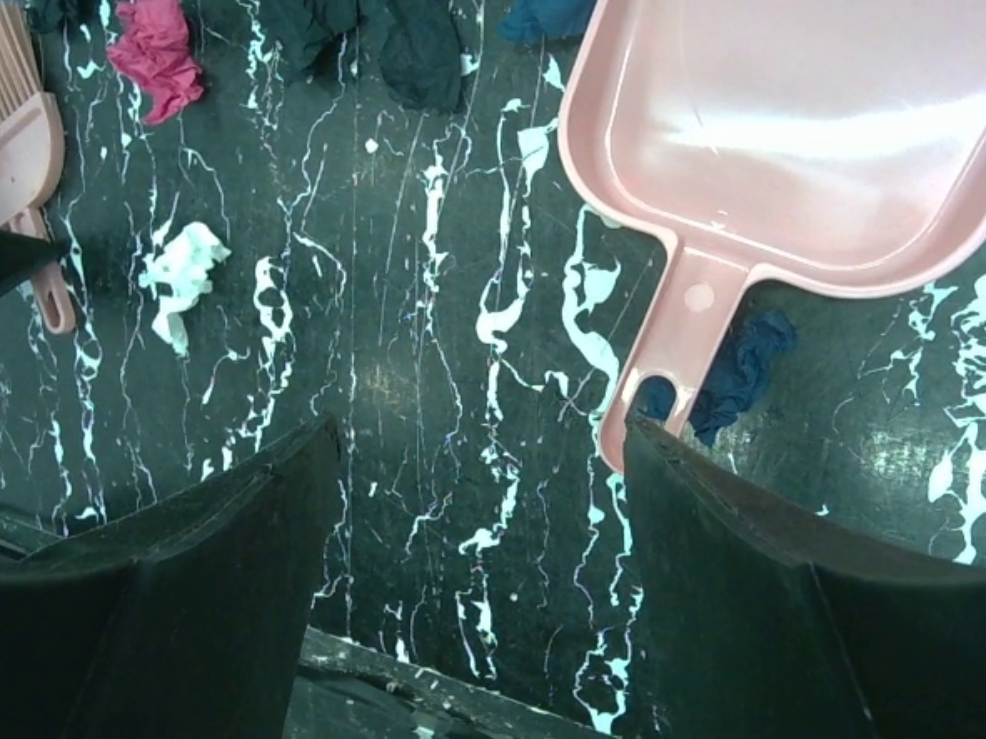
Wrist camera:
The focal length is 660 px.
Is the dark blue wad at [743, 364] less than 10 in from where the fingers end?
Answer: yep
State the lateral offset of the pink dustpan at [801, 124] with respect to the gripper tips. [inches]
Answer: right: 4.4 in
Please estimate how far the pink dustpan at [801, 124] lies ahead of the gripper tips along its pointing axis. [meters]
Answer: 0.122 m
